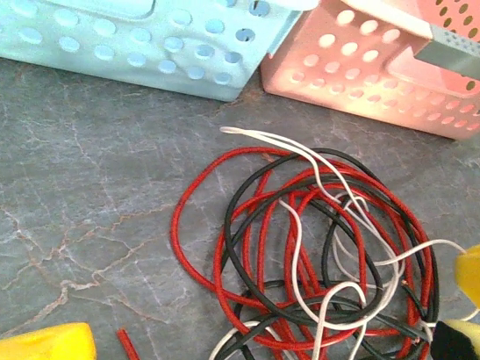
Input: How far must the end effector move forward until its tips are level with the pale blue perforated plastic basket @ x=197, y=47, in millimetres? Answer in a sentence.
Output: Measured along the approach axis, the fingertips are short of the pale blue perforated plastic basket @ x=197, y=47 by 110 millimeters.
Input: In a straight line, how far is the pink basket @ x=386, y=61 from the fingertips, in millimetres? Answer in a sentence.
Output: The pink basket @ x=386, y=61 lies roughly 174 millimeters from the fingertips.
Input: For the pale blue perforated plastic basket @ x=197, y=47, what's the left/right correction for the gripper, in millimetres? Answer in a sentence.
Output: The side offset from the fingertips to the pale blue perforated plastic basket @ x=197, y=47 works out to 31 millimeters to the left.
Input: In the wrist-mounted camera's picture, how far above or below the tool's aim does the pale blue perforated plastic basket @ x=197, y=47 appear, in millimetres? Answer in a sentence.
Output: On the wrist cam picture, the pale blue perforated plastic basket @ x=197, y=47 is away from where the fingers aim, vertically, by 71 millimeters up.
